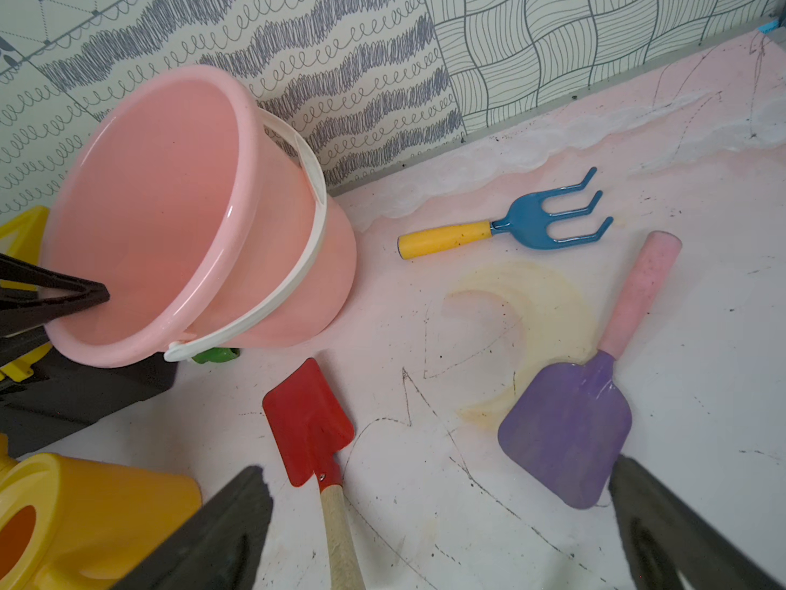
Input: Which side of the fingers is the purple scoop at (x=561, y=433) on, and how far over?
[A] left by 8.9 cm
[B] right by 8.9 cm
Output: [B]
Input: side-to-side offset of the blue fork at (x=528, y=221) from fingertips
[A] left by 9.2 cm
[B] right by 9.2 cm
Output: [B]
Input: Right or left: which way to slide the gripper toward the yellow handle at (x=420, y=244)?
[A] right
[B] left
Output: [B]
Input: How far does the arm still need to advance before the fingertips are even with the pink handle at (x=662, y=248)?
[A] 19.9 cm
[B] 13.0 cm
Output: [A]
Input: From the wrist camera, does the pink handle at (x=662, y=248) show up left or right of the gripper?
[A] right
[B] left
Output: [A]
Input: Forward gap along the tool axis between gripper tips and the blue fork at (x=528, y=221)?
[A] 29.0 cm
[B] 61.0 cm
Output: [A]
